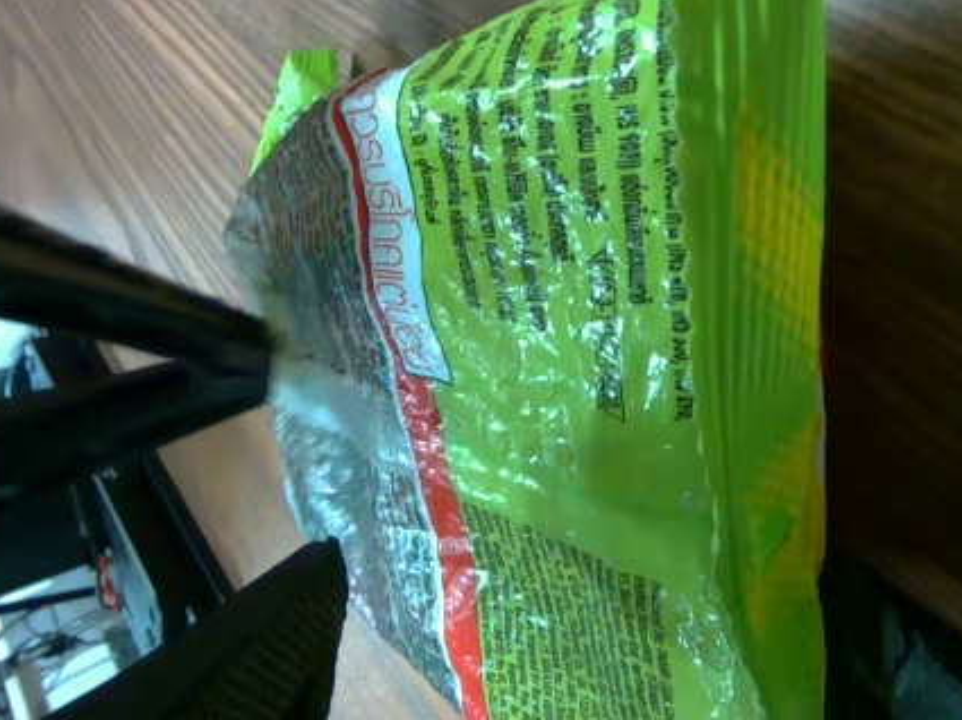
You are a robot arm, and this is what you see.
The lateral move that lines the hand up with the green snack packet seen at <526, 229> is 0.6 centimeters left.
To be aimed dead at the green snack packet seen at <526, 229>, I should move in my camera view up.
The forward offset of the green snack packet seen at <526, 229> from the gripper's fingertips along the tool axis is 0.7 centimeters.
